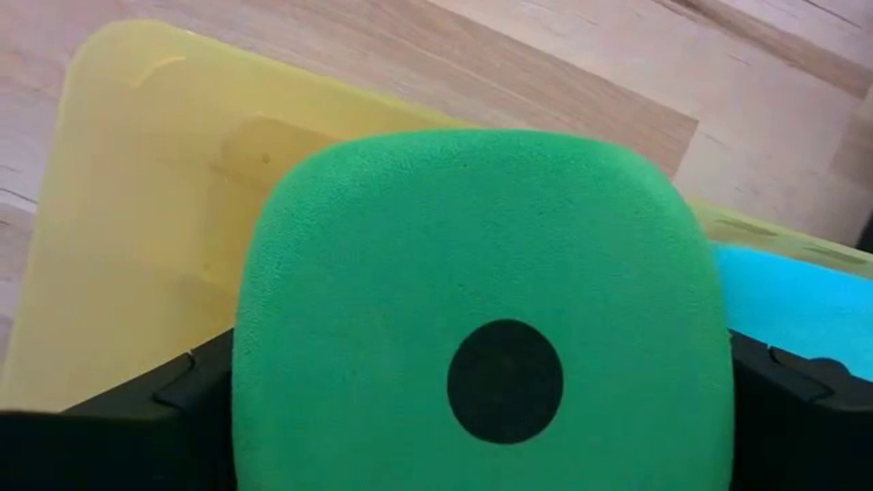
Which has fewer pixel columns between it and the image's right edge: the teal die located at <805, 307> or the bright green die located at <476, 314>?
The teal die.
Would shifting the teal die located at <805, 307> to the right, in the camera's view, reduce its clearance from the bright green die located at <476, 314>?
No.
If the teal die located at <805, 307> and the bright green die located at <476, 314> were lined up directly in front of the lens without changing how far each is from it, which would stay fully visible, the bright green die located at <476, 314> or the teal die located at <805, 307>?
The bright green die.
